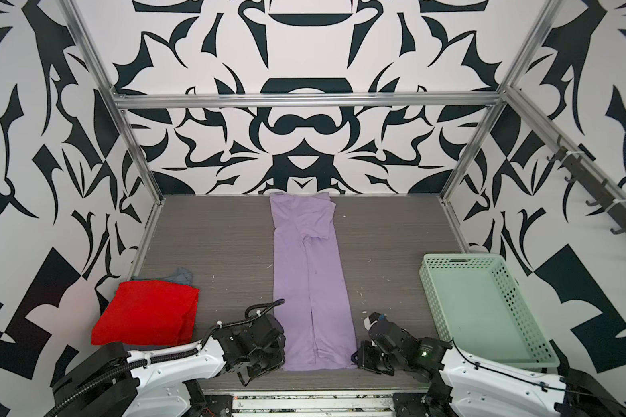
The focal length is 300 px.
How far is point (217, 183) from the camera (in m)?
1.23
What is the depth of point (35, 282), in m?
0.67
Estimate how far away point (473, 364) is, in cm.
54.9
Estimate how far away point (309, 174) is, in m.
1.20
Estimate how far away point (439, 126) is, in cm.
104.9
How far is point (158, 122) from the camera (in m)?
1.02
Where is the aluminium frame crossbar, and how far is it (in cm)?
(481, 98), 98.2 cm
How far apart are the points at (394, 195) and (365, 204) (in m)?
0.14
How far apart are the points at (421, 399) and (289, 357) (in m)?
0.35
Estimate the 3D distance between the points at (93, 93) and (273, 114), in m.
0.54
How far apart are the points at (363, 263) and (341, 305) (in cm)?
18.9
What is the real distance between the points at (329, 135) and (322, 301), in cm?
57.2
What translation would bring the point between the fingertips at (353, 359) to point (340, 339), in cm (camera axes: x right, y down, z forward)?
-3.0, -4.3, 3.4
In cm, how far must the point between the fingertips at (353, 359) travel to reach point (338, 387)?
8.5
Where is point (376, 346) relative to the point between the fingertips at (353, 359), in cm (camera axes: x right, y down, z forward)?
4.2, -6.4, -7.4
